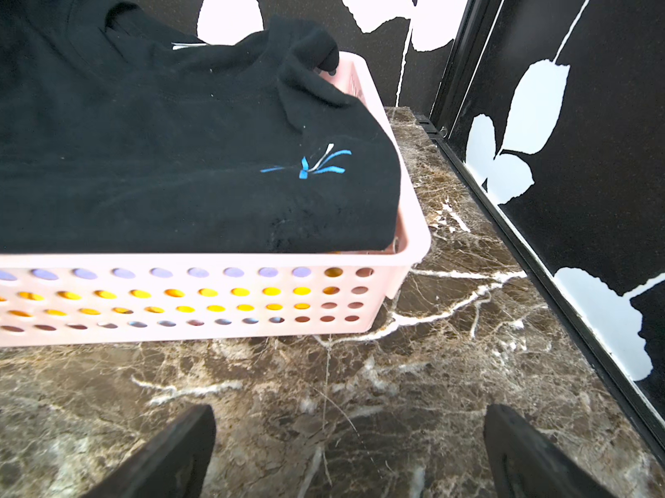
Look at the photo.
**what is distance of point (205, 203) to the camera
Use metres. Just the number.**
0.117

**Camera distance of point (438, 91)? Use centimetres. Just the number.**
42.6

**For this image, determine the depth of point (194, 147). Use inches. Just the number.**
7.5

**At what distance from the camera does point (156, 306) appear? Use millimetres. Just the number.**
142

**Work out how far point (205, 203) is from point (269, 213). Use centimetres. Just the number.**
2.6

